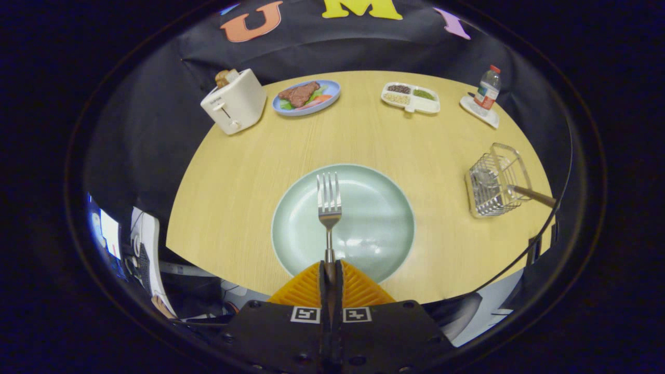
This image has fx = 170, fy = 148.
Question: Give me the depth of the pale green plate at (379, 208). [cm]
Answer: I'd say 23.6 centimetres.

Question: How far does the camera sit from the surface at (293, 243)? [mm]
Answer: Somewhere near 226 millimetres.

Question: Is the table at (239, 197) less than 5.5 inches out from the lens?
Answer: no

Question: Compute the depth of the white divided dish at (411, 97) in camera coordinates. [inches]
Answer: I'd estimate 13.6 inches.

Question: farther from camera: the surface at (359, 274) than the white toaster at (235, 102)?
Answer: no

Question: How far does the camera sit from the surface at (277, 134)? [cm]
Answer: Roughly 35.2 centimetres from the viewpoint.

